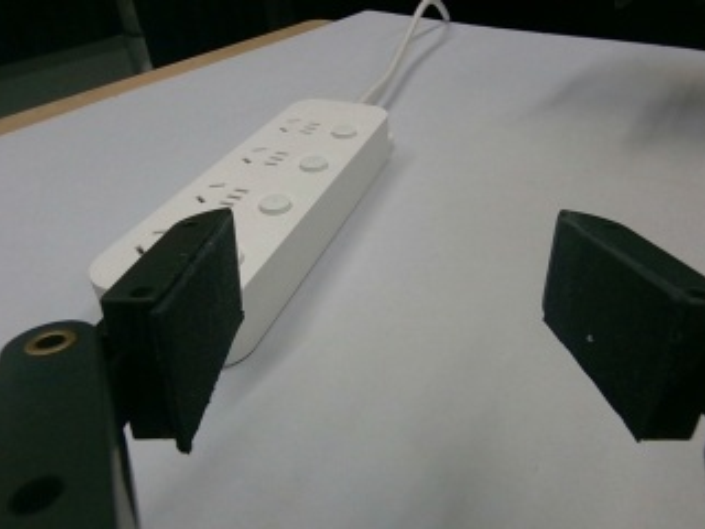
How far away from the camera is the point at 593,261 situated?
9.2 cm

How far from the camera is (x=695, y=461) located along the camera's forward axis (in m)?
0.15

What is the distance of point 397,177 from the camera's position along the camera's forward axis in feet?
1.00

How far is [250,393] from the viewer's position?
7.00 inches

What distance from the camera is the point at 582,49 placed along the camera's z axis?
51.1 cm

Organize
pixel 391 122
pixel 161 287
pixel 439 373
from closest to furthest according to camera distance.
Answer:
pixel 161 287 → pixel 439 373 → pixel 391 122

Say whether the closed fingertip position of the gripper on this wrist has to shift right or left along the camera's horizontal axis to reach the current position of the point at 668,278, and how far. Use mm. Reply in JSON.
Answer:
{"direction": "right", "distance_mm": 45}

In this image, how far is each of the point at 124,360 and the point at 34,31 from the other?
6.107 ft

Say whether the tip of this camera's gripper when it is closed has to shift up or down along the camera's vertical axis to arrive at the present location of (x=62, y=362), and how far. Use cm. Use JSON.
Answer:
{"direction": "down", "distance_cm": 1.8}

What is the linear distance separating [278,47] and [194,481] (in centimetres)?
51.9

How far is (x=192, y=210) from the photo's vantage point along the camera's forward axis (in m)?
0.22

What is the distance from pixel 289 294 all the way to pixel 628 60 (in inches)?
18.02

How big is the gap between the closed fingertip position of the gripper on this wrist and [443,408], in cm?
8.8

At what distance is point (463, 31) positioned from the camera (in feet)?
1.92

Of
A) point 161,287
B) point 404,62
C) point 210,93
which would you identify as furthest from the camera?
point 404,62

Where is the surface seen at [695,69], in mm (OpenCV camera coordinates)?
(326, -186, 447)

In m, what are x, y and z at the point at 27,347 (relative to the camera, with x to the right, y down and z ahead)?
(-0.048, 0.012, 0.071)

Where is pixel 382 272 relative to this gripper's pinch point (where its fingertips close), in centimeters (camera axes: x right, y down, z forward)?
(0.8, 0.8, 12.2)

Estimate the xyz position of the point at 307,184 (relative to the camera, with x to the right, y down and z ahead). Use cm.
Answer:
(-2.2, -4.0, 24.0)

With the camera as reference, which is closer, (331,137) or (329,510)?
(329,510)

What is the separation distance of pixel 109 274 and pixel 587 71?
459 millimetres

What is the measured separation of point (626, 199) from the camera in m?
0.27

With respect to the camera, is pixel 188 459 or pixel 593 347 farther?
pixel 188 459

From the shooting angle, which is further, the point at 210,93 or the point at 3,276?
the point at 210,93

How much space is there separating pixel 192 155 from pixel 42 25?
159.6 centimetres

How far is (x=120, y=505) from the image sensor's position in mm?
49
